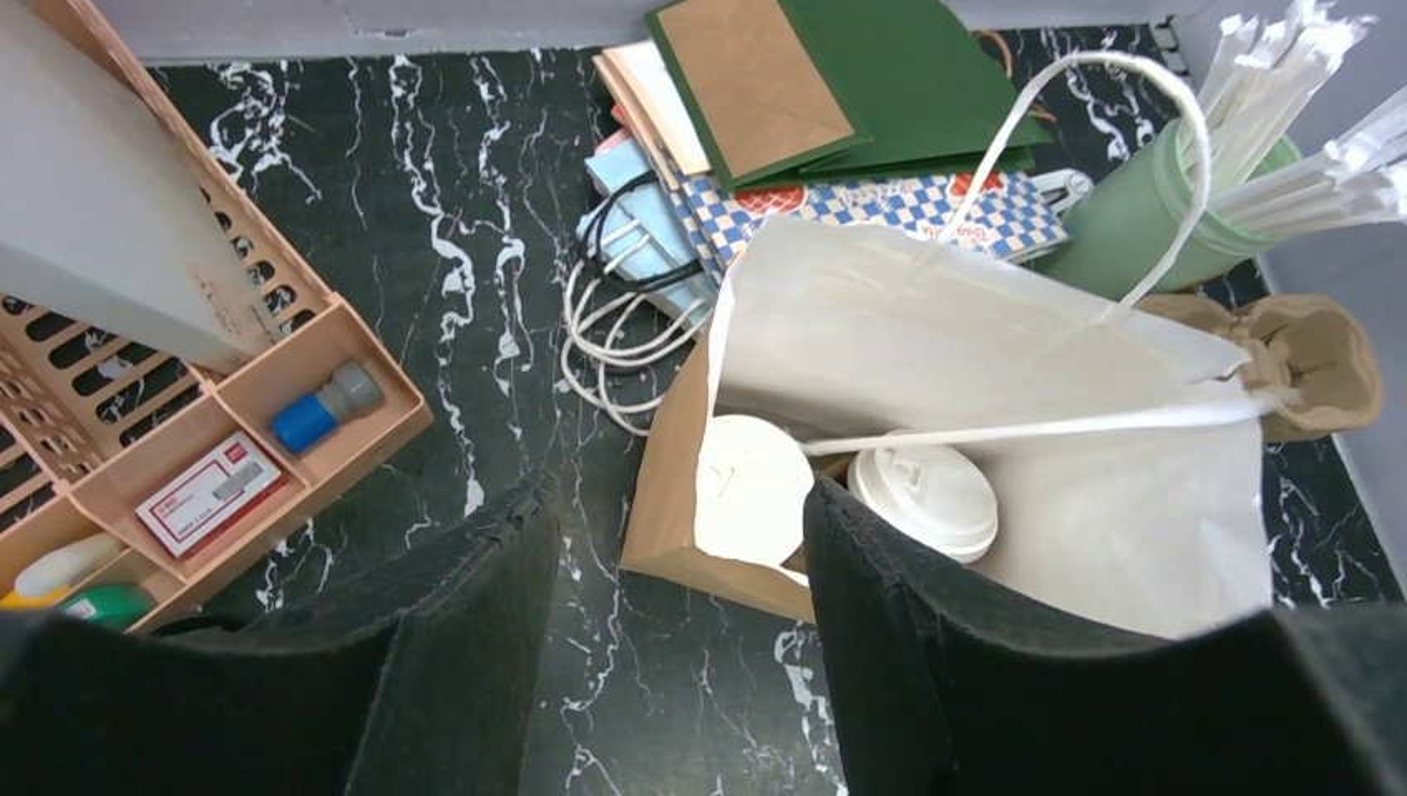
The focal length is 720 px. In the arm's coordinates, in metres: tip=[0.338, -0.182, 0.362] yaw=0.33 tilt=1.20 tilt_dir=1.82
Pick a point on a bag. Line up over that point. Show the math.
Bag: pixel (886, 332)
Spot straight below the gripper: (580, 590)
Error right in the picture ≈ 0.123 m
Error up in the picture ≈ 0.105 m
Picture right, in the arm's axes = (cos(yaw), sin(yaw)) = (cos(0.33), sin(0.33)) = (0.946, 0.324)
Picture up, in the arm's axes = (-sin(yaw), cos(yaw)) = (-0.324, 0.946)
Move = error right × picture right + error up × picture up = 0.123 × (0.946, 0.324) + 0.105 × (-0.324, 0.946) = (0.082, 0.139) m
Goal = tip + move = (0.338, -0.182) + (0.082, 0.139) = (0.420, -0.043) m
Length of the move = √(0.082² + 0.139²) = 0.161 m
Lined up to begin with (within 0.02 m)? 0.161 ≥ 0.02, so no
